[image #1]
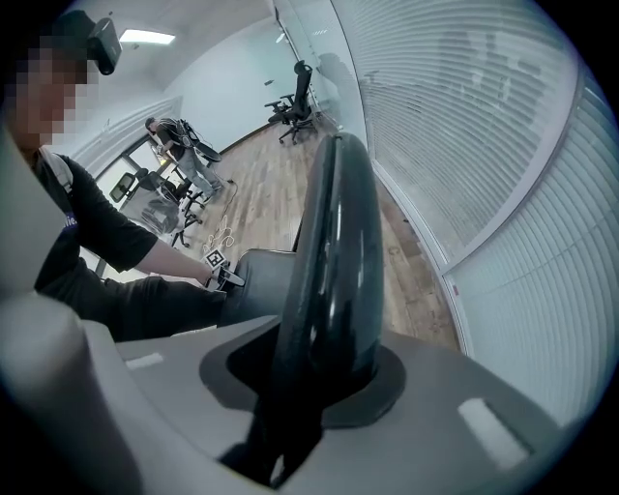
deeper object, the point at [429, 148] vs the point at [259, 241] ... The point at [259, 241].
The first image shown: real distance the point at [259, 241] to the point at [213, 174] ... 1.83 metres.
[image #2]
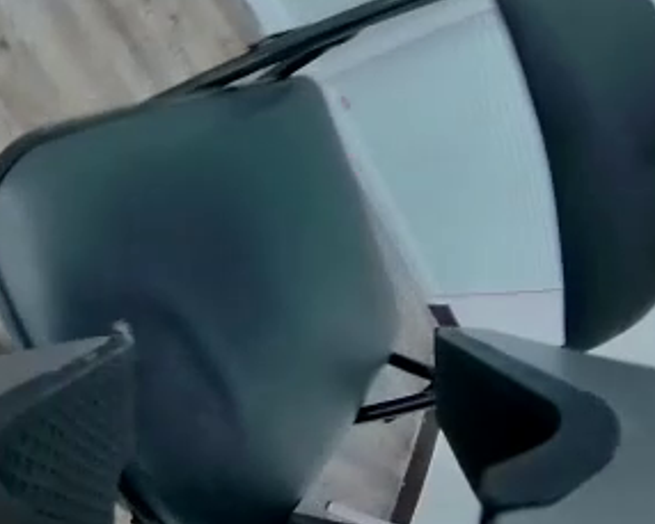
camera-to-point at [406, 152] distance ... 1.07 metres.
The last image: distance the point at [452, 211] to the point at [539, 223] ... 0.30 metres.
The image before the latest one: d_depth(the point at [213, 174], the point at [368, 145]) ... 0.99 metres.
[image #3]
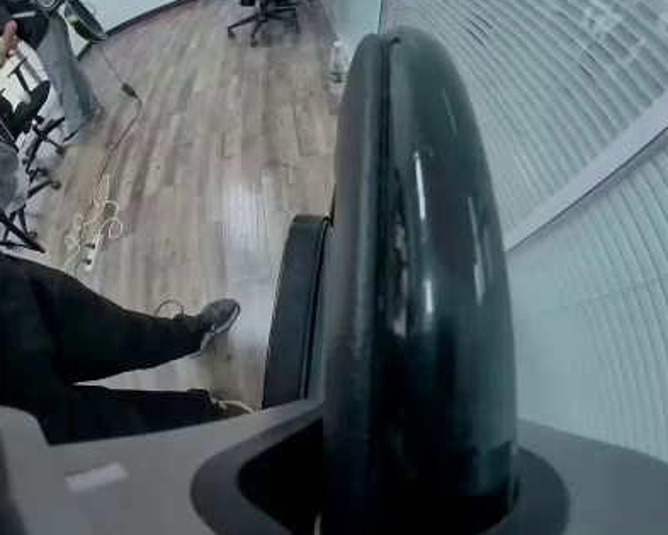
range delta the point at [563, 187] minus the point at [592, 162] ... 0.07 metres.
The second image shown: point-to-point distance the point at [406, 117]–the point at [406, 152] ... 0.12 metres.
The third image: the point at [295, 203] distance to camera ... 1.24 metres.
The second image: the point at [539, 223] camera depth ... 1.10 metres.
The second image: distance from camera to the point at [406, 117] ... 0.98 metres.
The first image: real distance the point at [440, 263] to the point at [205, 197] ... 3.17 metres.
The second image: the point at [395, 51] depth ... 0.83 metres.
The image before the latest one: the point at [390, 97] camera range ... 0.94 metres.
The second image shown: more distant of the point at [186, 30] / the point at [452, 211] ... The point at [452, 211].
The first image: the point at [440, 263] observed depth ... 0.63 metres.
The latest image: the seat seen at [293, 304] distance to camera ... 0.93 metres.
